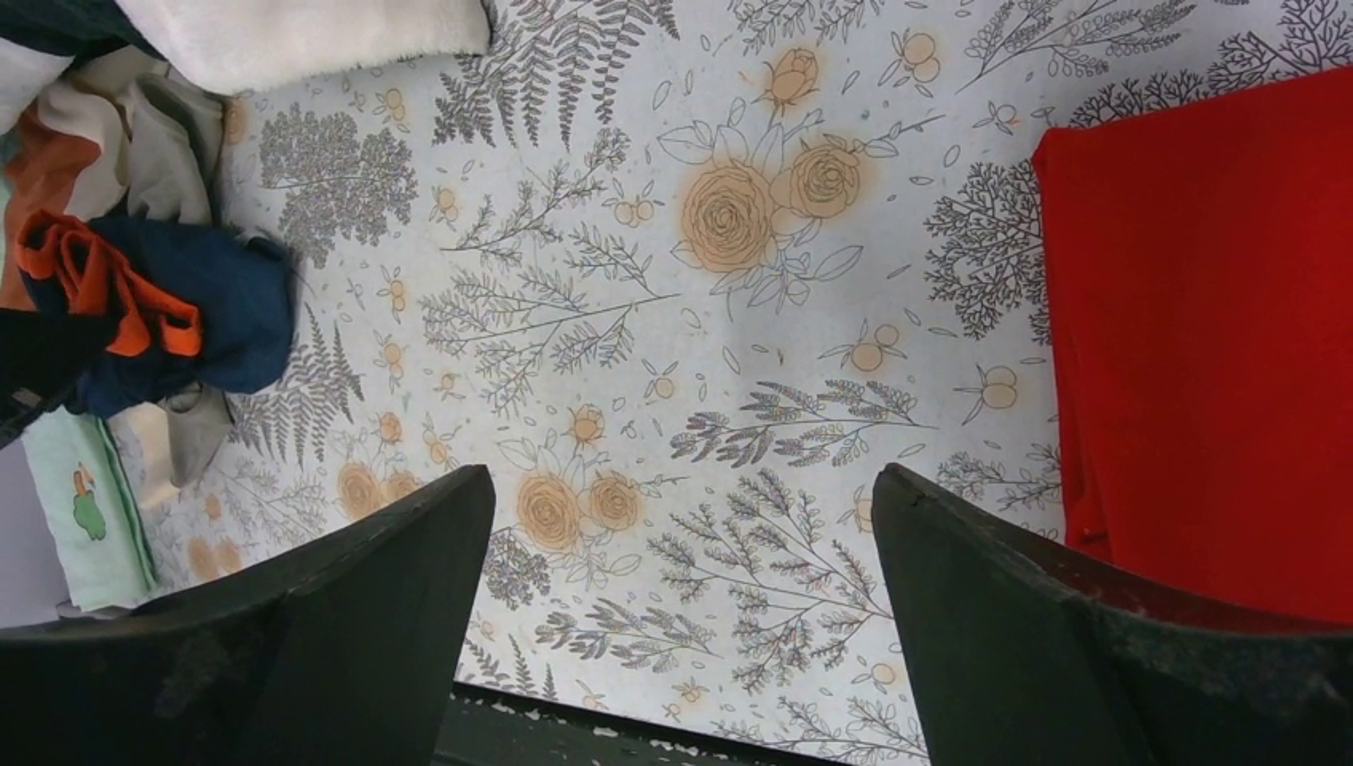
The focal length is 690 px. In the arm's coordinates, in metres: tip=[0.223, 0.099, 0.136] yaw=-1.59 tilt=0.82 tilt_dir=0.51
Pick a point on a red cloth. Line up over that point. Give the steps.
Red cloth: pixel (1195, 192)
Going straight down, the gripper lands at: (849, 380)
Offset right in the image ≈ 0.099 m
Offset up in the image ≈ 0.063 m
Image right, in the arm's axes = (cos(yaw), sin(yaw)) = (cos(-1.59), sin(-1.59)) = (-0.019, -1.000)
Image up, in the arm's axes = (-sin(yaw), cos(yaw)) = (1.000, -0.019)
Move = offset right * image right + offset up * image up = 0.099 * (-0.019, -1.000) + 0.063 * (1.000, -0.019) = (0.061, -0.100) m
New position = tip + move = (0.223, 0.099) + (0.061, -0.100) = (0.284, -0.001) m
Distance to move = sqrt(0.061^2 + (-0.100)^2) = 0.117 m
Lined up to begin with (within 0.02 m)? 0.117 >= 0.02, so no
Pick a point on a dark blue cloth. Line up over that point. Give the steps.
Dark blue cloth: pixel (227, 275)
Going straight down, the gripper lands at: (849, 380)
Offset right in the image ≈ -0.358 m
Offset up in the image ≈ 0.037 m
Image right, in the arm's axes = (cos(yaw), sin(yaw)) = (cos(-1.59), sin(-1.59)) = (-0.019, -1.000)
Image up, in the arm's axes = (-sin(yaw), cos(yaw)) = (1.000, -0.019)
Move = offset right * image right + offset up * image up = -0.358 * (-0.019, -1.000) + 0.037 * (1.000, -0.019) = (0.044, 0.357) m
New position = tip + move = (0.223, 0.099) + (0.044, 0.357) = (0.267, 0.456) m
Distance to move = sqrt(0.044^2 + 0.357^2) = 0.360 m
Lined up to begin with (within 0.02 m)? 0.360 >= 0.02, so no
